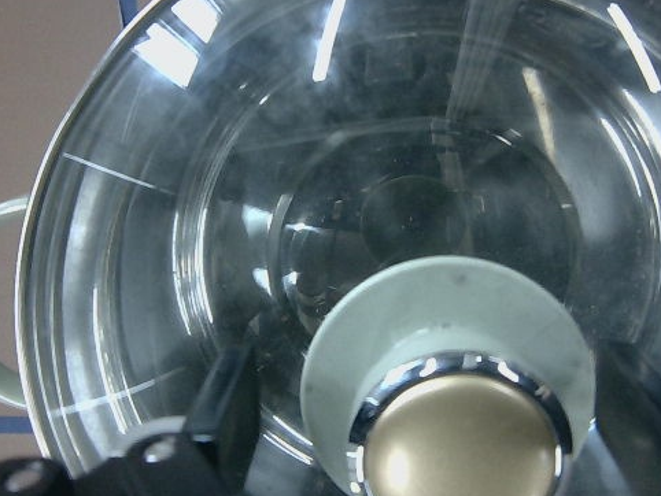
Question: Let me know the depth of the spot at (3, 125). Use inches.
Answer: 12.4 inches.

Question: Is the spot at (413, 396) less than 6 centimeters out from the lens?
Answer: No.

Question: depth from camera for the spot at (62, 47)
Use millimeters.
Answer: 306 millimeters.

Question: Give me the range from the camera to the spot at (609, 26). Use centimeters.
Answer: 17.1 centimeters.

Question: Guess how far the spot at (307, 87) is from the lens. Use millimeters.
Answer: 195 millimeters.

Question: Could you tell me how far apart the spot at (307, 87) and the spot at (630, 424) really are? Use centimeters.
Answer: 12.9 centimeters.

